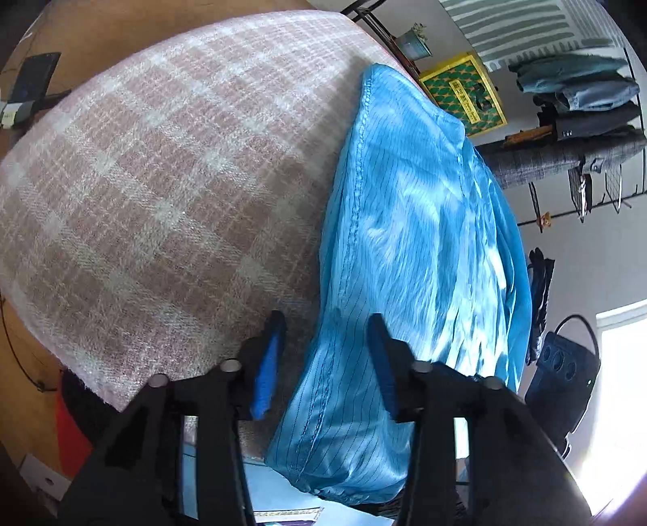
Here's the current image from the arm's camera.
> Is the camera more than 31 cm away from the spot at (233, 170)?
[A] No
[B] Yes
A
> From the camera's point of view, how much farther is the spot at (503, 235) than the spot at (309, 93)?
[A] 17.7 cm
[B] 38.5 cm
B
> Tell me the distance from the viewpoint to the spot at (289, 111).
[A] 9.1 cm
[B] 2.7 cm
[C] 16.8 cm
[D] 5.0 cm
C
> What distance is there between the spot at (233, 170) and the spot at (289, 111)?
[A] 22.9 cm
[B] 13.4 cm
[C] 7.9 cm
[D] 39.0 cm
C
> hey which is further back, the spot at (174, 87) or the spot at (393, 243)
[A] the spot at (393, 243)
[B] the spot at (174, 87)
A
